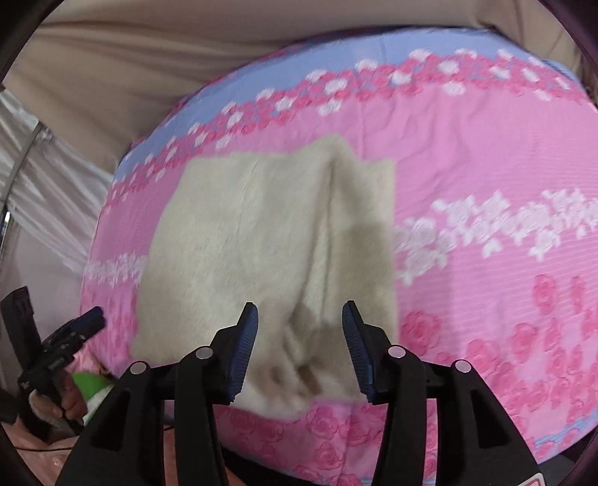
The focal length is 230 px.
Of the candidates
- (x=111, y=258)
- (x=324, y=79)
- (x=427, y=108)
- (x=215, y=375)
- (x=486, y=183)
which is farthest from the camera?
(x=111, y=258)

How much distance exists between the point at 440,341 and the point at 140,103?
90.6cm

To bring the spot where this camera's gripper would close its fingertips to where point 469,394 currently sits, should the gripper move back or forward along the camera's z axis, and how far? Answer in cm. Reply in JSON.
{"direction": "back", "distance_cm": 8.1}

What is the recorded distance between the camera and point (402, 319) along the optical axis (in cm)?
17.0

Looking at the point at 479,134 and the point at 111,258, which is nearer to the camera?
the point at 479,134

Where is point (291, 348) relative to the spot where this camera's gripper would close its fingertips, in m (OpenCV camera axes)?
(-0.009, 0.045, 0.044)

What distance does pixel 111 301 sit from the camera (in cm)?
37.2

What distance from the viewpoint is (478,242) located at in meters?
0.157

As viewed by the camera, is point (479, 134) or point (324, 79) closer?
point (479, 134)

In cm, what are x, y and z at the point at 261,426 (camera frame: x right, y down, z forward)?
(-4.2, 18.6, 18.4)

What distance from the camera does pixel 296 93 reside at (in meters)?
0.316

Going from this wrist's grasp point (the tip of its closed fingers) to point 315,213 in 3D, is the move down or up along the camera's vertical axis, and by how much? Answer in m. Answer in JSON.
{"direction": "up", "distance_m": 0.067}

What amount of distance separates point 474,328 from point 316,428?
166 mm

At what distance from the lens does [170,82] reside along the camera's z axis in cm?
47.5

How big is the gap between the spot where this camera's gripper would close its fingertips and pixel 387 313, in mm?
67

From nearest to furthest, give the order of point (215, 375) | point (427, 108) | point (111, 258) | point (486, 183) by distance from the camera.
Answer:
point (215, 375) < point (486, 183) < point (427, 108) < point (111, 258)

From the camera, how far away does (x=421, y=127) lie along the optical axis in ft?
0.694

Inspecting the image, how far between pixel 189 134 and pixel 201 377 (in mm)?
515

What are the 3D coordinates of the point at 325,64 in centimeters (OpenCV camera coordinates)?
(4.2, -32.7, 31.4)

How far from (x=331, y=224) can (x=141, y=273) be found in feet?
1.170

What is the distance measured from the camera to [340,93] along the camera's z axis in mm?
277

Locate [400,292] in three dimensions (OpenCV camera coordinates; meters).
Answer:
(0.083, 0.037, 0.177)

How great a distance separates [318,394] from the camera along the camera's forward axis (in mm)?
166

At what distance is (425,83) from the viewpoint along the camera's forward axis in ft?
0.736

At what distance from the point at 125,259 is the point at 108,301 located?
0.409 feet

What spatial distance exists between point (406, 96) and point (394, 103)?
0.079 feet

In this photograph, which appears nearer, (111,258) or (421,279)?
(421,279)
